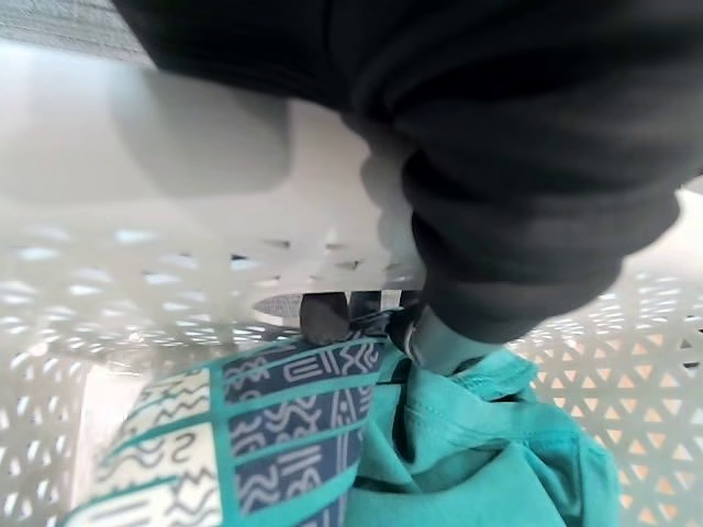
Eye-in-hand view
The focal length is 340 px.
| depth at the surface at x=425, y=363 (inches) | 5 |
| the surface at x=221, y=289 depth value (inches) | 4 |
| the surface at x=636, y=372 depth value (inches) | 8 |
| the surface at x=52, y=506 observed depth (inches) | 6 |
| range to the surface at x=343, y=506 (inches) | 4 |
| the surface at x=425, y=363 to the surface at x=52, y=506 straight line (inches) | 7 |
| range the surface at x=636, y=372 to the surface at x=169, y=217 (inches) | 9 |
